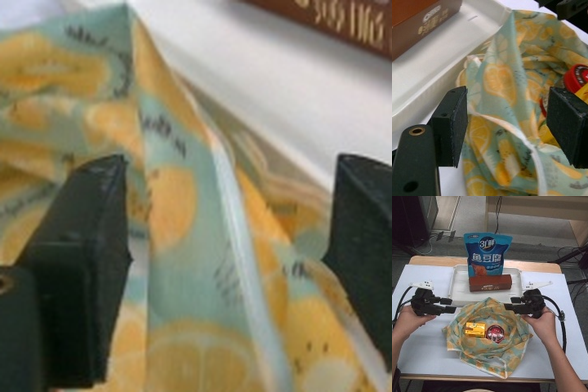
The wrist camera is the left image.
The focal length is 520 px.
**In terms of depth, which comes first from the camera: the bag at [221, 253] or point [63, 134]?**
Should be the bag at [221, 253].

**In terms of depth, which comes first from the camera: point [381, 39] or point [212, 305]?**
Should be point [212, 305].

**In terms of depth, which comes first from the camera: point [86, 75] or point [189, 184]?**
Should be point [189, 184].

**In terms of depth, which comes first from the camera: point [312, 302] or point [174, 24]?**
Should be point [312, 302].

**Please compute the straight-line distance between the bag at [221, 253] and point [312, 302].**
It comes to 0.049 m.

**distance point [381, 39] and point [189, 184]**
Roughly 0.155 m.

